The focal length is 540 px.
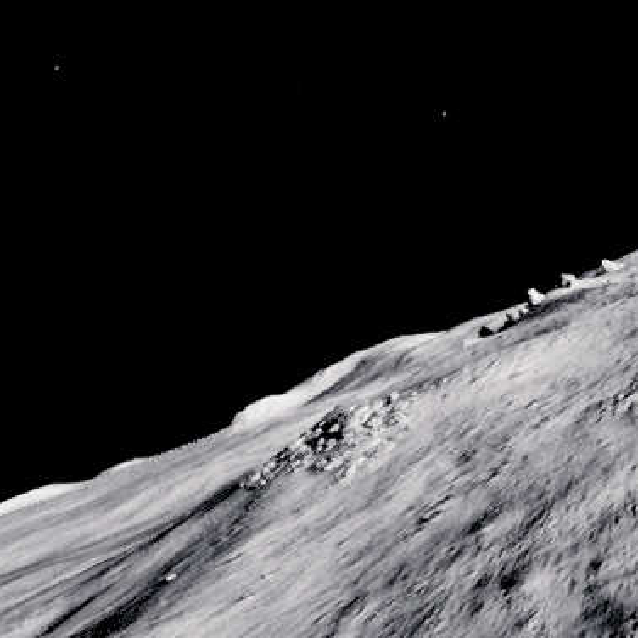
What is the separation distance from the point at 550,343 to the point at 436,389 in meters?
8.57

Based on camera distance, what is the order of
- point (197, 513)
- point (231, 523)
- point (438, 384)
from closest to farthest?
point (231, 523) < point (438, 384) < point (197, 513)

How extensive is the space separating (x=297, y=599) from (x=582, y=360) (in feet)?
69.1

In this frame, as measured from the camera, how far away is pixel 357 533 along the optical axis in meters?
23.2

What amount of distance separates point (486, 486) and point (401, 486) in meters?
5.30

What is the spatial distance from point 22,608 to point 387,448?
40019 millimetres

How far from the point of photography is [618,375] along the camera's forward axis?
2599 centimetres

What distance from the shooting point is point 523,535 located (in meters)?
16.7

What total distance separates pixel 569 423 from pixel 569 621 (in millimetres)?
12675

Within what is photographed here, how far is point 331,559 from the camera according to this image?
865 inches

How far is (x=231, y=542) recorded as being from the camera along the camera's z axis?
30598mm

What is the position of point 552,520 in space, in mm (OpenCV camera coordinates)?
(7596, 6559, 16679)

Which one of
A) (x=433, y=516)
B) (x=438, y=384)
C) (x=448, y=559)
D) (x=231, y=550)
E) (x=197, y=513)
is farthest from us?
(x=197, y=513)

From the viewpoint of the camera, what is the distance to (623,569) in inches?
508

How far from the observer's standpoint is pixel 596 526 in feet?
49.7

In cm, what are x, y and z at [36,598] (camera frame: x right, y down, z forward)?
(-2595, 2633, 5370)

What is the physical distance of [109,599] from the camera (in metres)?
33.3

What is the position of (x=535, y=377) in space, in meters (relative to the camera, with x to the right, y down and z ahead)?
(13.03, 3.61, 31.06)

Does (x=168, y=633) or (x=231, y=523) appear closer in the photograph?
(x=168, y=633)

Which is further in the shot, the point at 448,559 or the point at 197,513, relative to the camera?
the point at 197,513

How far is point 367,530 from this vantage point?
23.0m

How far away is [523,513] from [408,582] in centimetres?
460

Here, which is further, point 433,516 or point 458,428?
point 458,428
